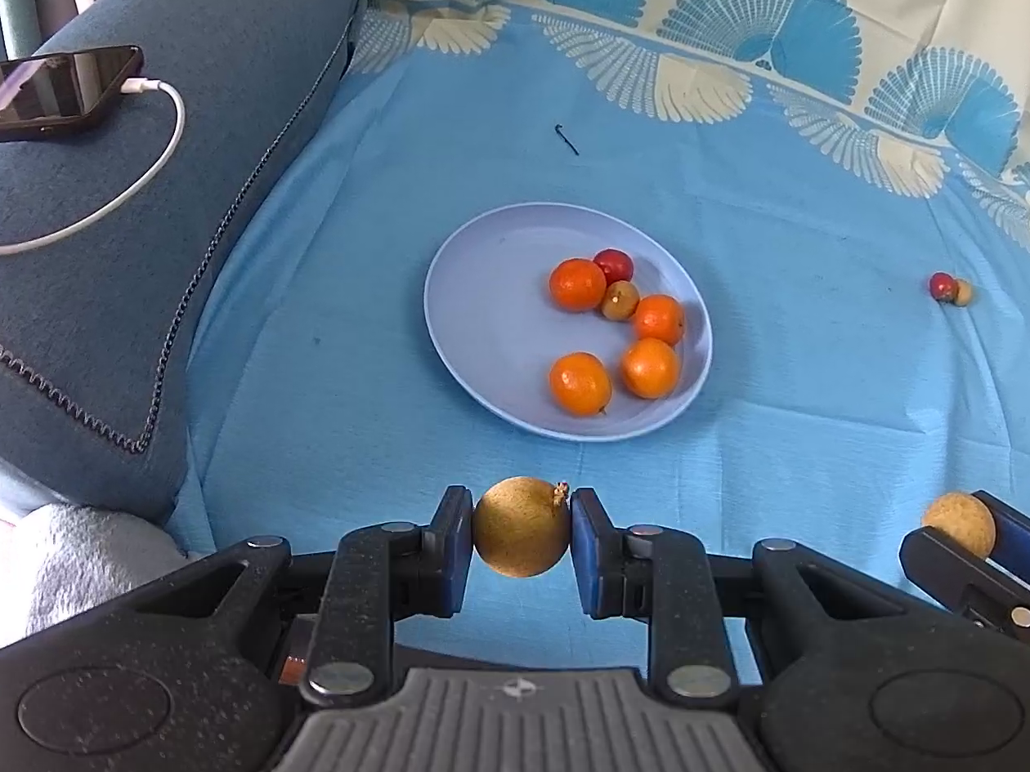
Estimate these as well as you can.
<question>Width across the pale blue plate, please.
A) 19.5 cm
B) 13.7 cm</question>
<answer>A</answer>
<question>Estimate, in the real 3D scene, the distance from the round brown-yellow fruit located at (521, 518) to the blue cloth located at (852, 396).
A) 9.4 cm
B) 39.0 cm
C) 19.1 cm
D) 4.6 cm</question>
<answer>B</answer>
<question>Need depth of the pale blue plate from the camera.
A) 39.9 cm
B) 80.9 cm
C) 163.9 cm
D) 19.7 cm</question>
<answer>A</answer>
